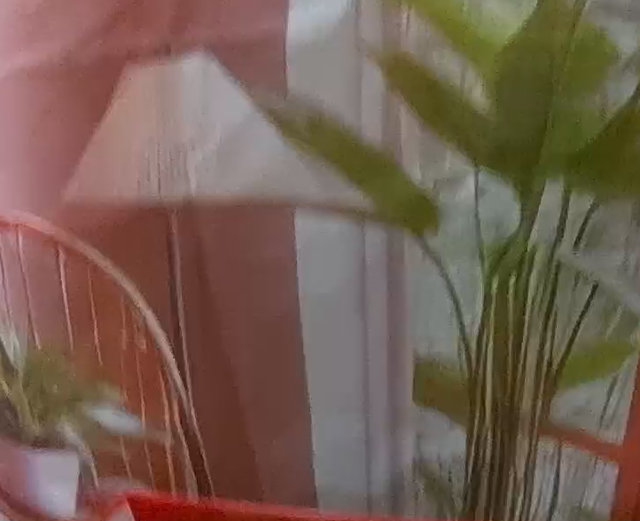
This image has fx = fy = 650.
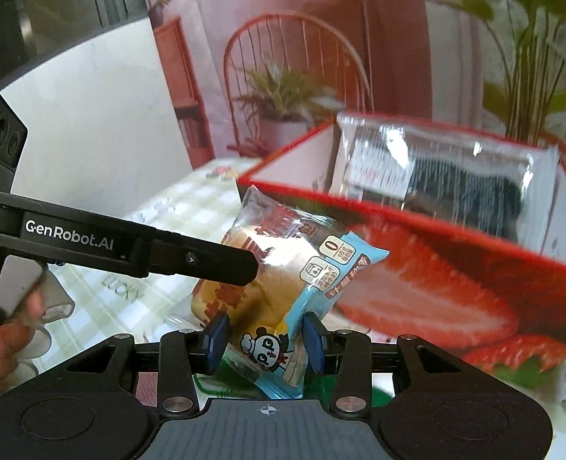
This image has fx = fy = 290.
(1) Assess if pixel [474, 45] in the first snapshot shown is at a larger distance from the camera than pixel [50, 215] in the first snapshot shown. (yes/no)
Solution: No
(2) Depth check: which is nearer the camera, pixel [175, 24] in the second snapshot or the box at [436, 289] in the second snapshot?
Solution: It's the box at [436, 289] in the second snapshot.
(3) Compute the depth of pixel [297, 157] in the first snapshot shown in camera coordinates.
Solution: 521 mm from the camera.
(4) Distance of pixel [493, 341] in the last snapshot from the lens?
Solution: Roughly 169 mm from the viewpoint.
